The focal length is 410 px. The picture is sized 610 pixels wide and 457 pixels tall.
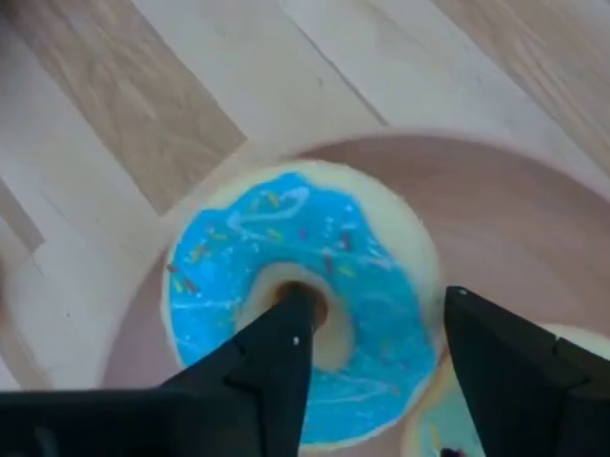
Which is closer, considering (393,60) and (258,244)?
(258,244)

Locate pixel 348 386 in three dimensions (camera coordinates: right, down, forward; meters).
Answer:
(0.011, 0.040, 0.102)

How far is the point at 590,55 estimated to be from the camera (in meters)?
0.136

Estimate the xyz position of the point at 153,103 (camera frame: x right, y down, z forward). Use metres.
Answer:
(-0.060, -0.050, 0.169)

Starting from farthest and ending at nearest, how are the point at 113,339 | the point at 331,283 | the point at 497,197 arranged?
the point at 113,339 → the point at 497,197 → the point at 331,283

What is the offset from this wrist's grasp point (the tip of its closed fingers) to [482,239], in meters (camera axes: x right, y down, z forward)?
(0.040, -0.015, 0.028)

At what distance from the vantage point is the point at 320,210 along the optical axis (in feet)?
0.324

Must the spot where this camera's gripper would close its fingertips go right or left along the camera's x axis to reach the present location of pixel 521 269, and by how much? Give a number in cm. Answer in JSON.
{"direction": "right", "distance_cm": 5.3}

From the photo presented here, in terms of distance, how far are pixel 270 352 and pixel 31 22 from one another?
192 mm

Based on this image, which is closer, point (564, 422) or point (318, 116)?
point (564, 422)

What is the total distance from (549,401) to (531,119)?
0.366 feet

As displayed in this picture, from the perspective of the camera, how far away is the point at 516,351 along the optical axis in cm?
6.7

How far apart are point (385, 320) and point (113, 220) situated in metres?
0.120

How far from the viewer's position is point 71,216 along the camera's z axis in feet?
0.564

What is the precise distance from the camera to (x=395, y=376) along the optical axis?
0.328ft

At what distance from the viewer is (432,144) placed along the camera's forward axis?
145mm

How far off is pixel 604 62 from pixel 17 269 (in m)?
0.236

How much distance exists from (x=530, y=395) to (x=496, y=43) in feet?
0.420

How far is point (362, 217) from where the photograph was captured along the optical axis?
0.098 meters

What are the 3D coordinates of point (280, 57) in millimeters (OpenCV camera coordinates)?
(-9, -66, 160)

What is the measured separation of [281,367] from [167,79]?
0.138m

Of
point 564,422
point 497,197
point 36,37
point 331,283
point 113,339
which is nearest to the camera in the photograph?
point 564,422

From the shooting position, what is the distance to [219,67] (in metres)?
0.165

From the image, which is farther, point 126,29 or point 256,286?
point 126,29

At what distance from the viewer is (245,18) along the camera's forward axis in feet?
0.539

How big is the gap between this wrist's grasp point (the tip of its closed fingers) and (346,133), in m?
0.070

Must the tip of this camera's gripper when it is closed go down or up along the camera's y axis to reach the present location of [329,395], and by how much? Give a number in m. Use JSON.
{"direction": "down", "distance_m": 0.023}
